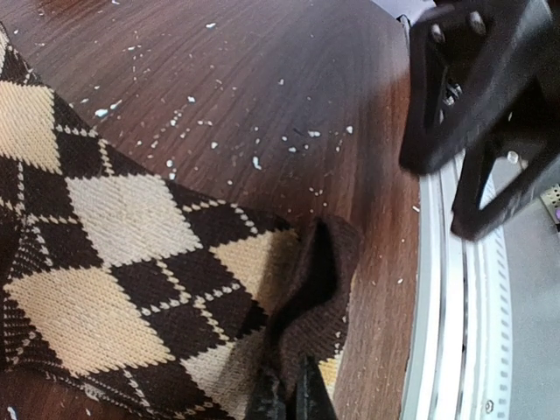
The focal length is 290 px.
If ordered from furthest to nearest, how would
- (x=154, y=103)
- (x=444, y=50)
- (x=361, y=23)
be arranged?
(x=361, y=23), (x=154, y=103), (x=444, y=50)

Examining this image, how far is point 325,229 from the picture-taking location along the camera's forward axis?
0.378 ft

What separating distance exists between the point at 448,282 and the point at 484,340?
5.9cm

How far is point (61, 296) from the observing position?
0.221 ft

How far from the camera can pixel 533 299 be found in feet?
0.795

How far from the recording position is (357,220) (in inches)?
5.98

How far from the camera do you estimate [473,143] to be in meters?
0.079

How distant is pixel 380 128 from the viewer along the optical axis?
201mm

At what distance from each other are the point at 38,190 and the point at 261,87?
12.6 centimetres

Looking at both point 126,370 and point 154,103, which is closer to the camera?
point 126,370

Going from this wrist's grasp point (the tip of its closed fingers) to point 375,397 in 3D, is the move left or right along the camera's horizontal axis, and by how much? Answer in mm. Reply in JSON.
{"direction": "right", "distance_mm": 40}

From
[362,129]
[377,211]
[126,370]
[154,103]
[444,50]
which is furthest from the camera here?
[362,129]

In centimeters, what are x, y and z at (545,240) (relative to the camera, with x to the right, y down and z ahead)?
(42.1, 3.6, 35.4)

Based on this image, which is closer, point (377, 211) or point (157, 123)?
point (157, 123)

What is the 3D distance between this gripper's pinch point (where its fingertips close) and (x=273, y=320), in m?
0.018

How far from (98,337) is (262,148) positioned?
0.107 metres

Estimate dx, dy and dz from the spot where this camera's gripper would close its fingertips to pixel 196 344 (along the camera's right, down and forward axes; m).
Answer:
(-0.030, -0.013, -0.010)

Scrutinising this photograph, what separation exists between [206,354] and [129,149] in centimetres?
8.5

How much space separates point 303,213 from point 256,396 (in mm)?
86

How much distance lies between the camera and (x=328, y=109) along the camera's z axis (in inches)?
7.04

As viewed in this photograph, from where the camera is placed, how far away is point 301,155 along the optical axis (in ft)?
0.494

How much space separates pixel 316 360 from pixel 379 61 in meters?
0.279

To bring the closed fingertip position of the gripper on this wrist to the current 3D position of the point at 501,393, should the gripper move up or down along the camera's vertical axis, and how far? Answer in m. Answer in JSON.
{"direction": "down", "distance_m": 0.083}

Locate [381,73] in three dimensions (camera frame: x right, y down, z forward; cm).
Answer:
(9.0, -13.9, 24.9)

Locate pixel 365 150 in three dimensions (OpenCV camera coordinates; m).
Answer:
(0.049, -0.044, 0.181)

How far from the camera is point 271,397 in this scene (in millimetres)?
68

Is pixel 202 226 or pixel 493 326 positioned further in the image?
pixel 493 326
